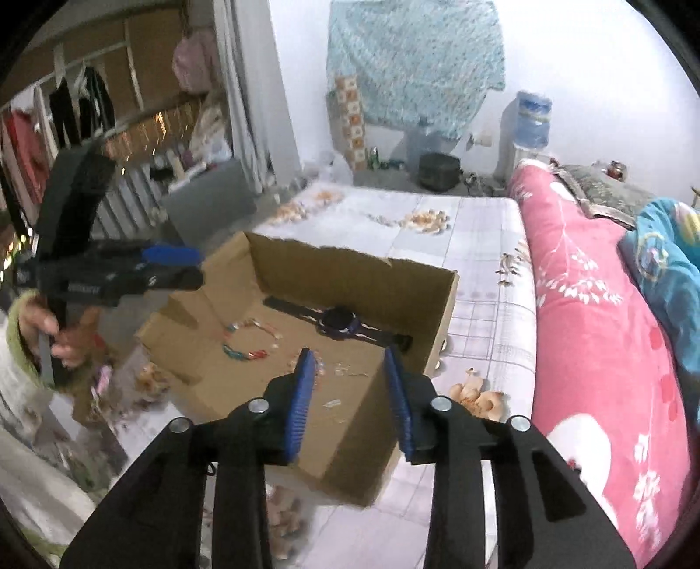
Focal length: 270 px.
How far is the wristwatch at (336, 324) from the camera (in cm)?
37.3
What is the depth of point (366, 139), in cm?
198.1
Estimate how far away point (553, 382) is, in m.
0.23
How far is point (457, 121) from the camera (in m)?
1.57
